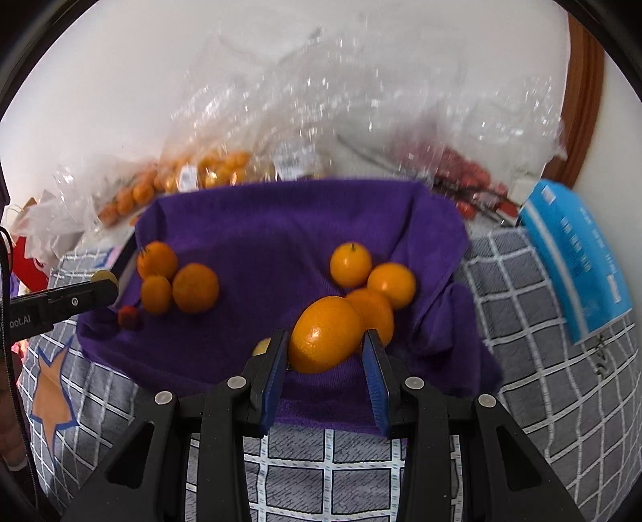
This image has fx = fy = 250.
**Question:** point column 328, row 107 vs point column 291, row 170, which is further away
**Answer:** point column 291, row 170

**Question:** How far is point column 285, row 461 from where the picture was taken (centimetres)?
**Answer:** 12.3 centimeters

**Question:** What's the as-the-crow-flies distance from point column 328, row 107 to point column 482, row 316 (centimetres)?
**Answer:** 23.5 centimeters

